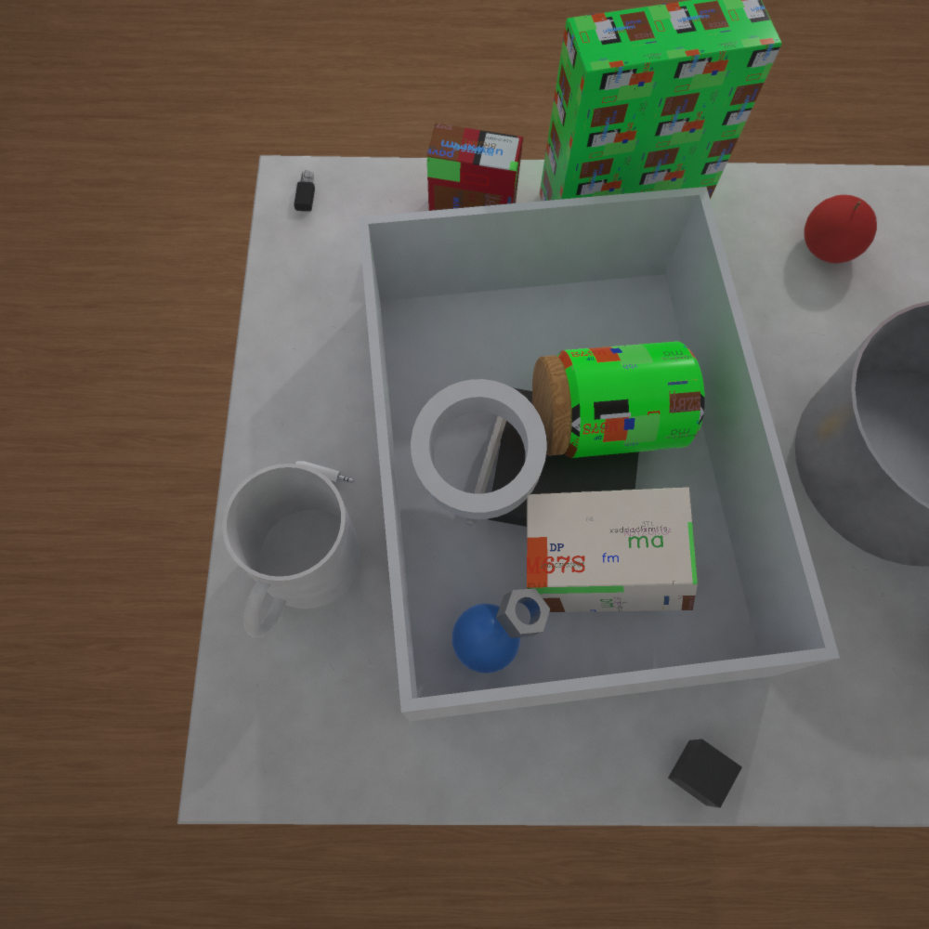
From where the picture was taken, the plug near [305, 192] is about 798 millimeters away.
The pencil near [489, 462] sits 665 millimeters from the camera.
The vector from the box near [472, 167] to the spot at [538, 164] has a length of 142 millimeters.
